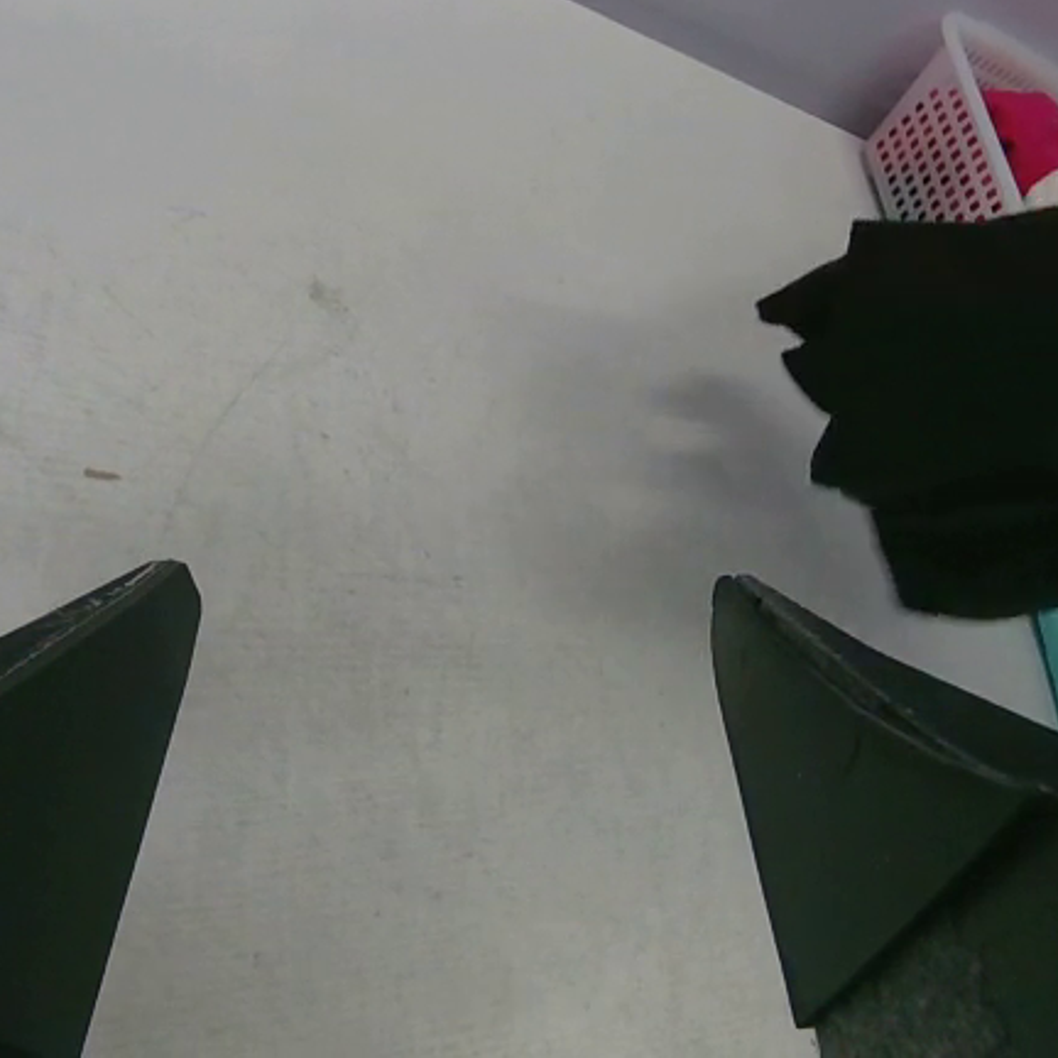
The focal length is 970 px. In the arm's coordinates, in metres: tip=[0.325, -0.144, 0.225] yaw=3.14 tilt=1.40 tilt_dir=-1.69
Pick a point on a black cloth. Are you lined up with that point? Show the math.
Black cloth: pixel (1039, 385)
Where the gripper would land, going straight down: (116, 782)
Offset right in the picture ≈ 0.175 m
Offset up in the picture ≈ 0.092 m
Picture right, in the arm's axes = (cos(yaw), sin(yaw)) = (cos(3.14), sin(3.14)) = (-1.000, 0.002)
Picture up, in the arm's axes = (-sin(yaw), cos(yaw)) = (-0.002, -1.000)
Move = offset right × picture right + offset up × picture up = 0.175 × (-1.000, 0.002) + 0.092 × (-0.002, -1.000) = (-0.175, -0.092) m
Target = tip + move = (0.325, -0.144) + (-0.175, -0.092) = (0.150, -0.236) m
Length of the move = √((-0.175)² + (-0.092)²) = 0.198 m
Lined up (within 0.02 m)? 0.198 ≥ 0.02, so no
